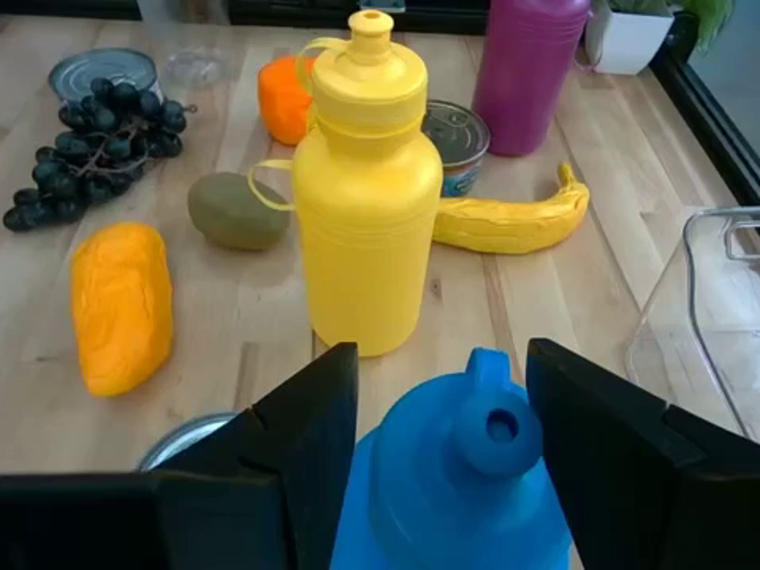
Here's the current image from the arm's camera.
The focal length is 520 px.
Give the horizontal offset in the image from the fingertips to the yellow bottle near (366, 167).

2.7 cm to the left

Distance from the end of the fingers to the green fruit near (239, 224), please.

27.0 cm

gripper pushed 10 cm where it points... still short of the banana near (493, 227)? Yes or no?

Yes

For the next grasp on the banana near (493, 227), shift left or shift right?

Right

Determine the left-right offset of the blue bottle near (450, 501) from the fingertips.

0.1 cm to the left

